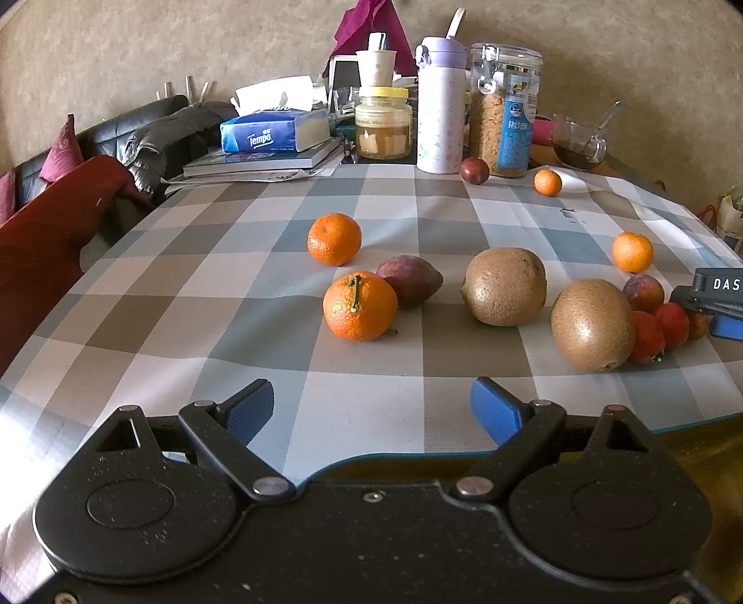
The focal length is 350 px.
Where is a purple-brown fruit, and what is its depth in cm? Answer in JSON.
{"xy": [413, 279], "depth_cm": 21.2}
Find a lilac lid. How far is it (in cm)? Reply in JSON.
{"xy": [434, 51], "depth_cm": 34.4}
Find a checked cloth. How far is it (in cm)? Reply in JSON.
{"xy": [207, 300], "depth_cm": 23.9}
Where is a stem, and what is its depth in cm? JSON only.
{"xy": [354, 282], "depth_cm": 19.0}
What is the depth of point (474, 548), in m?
0.04
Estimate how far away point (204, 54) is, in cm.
121.0
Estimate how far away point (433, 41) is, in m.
0.34
